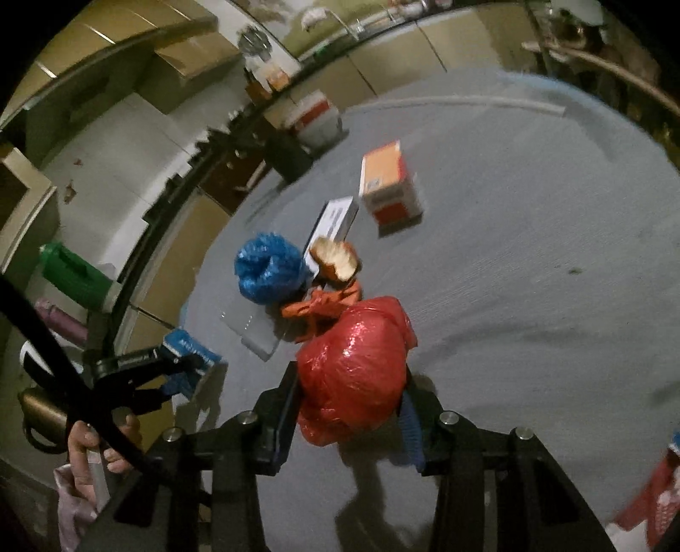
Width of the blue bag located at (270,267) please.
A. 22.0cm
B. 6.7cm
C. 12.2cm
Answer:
B
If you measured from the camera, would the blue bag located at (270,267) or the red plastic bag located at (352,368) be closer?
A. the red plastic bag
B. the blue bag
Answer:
A
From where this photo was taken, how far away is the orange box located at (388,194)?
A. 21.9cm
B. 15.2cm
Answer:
A
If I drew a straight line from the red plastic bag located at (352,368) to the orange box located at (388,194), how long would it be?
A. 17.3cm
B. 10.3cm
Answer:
A
